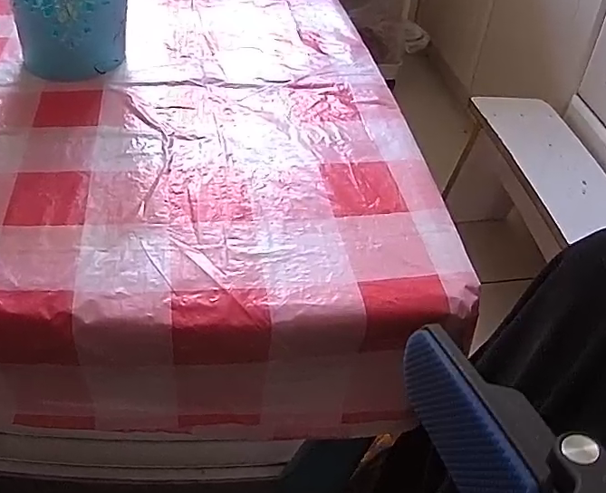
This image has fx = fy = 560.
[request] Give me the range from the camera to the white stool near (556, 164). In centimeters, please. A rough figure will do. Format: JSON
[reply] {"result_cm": 78}
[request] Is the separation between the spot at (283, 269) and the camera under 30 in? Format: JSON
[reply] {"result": true}
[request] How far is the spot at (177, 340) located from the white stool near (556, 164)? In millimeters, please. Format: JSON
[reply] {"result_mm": 678}
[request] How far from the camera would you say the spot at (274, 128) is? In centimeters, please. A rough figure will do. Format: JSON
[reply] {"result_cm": 44}
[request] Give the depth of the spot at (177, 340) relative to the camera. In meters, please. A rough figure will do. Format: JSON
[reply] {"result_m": 0.31}
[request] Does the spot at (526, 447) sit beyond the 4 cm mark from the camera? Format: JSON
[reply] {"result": true}
